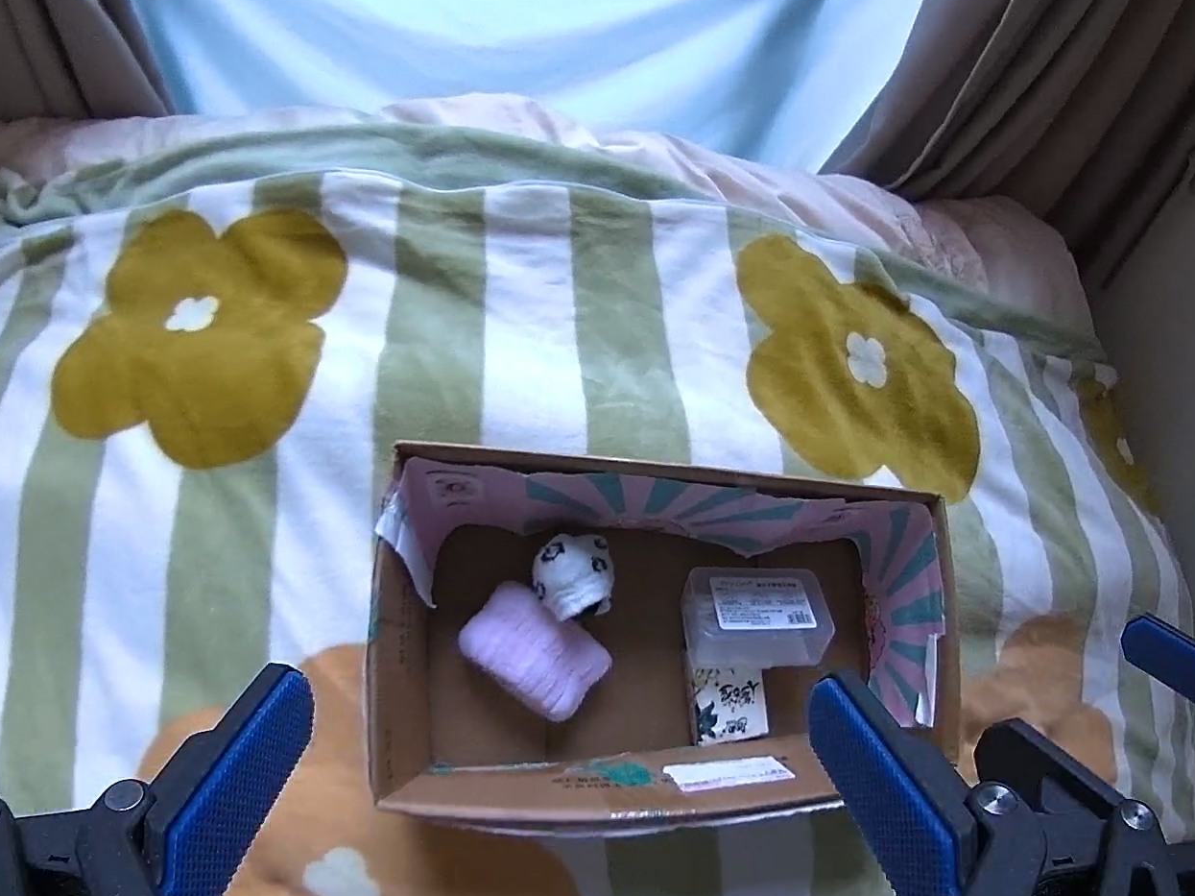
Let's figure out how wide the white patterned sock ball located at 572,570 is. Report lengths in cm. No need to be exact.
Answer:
4 cm
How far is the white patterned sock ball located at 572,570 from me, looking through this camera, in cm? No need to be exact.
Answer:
30 cm
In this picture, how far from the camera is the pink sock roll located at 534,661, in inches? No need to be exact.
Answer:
12 in
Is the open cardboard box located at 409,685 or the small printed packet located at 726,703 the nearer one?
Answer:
the open cardboard box
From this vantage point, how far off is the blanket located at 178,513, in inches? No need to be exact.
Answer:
12 in
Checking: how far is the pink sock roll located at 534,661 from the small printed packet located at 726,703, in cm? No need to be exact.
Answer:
12 cm
